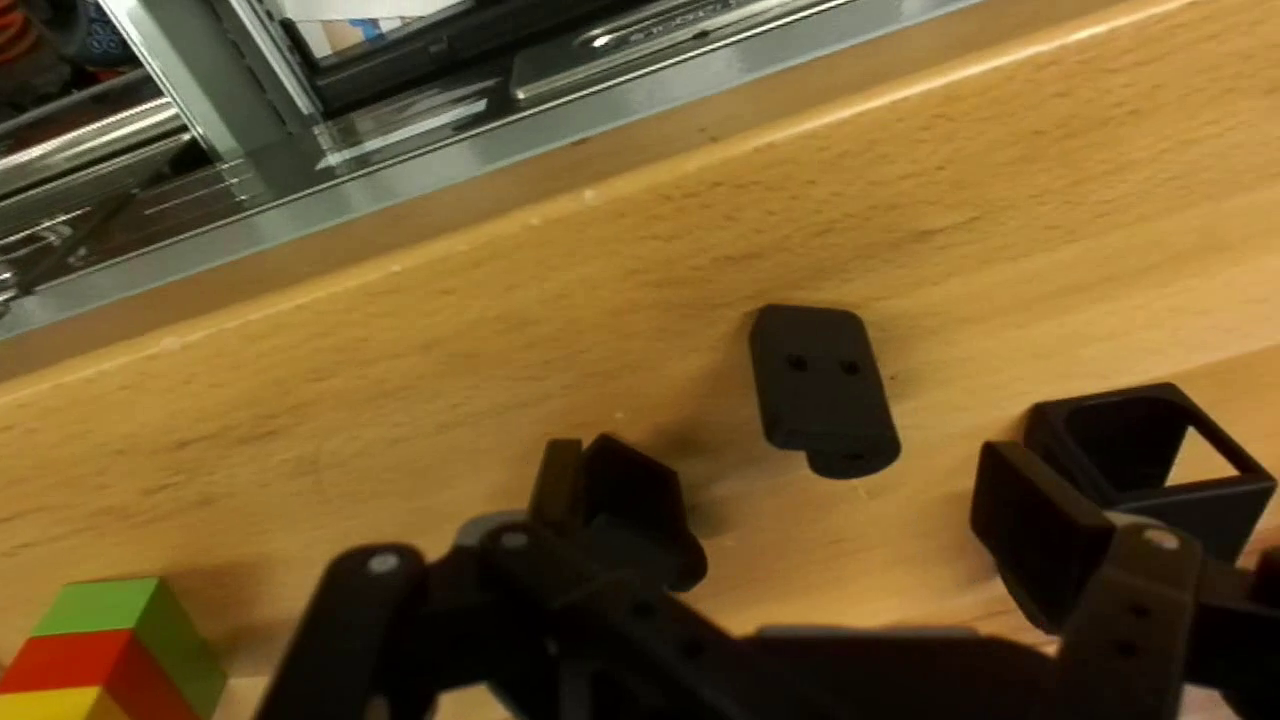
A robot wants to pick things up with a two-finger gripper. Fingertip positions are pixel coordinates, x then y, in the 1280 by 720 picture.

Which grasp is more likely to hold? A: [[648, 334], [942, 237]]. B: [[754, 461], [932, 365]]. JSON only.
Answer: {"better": "B", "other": "slips"}

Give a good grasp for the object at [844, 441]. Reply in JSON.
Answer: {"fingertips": [[737, 419], [905, 313]]}

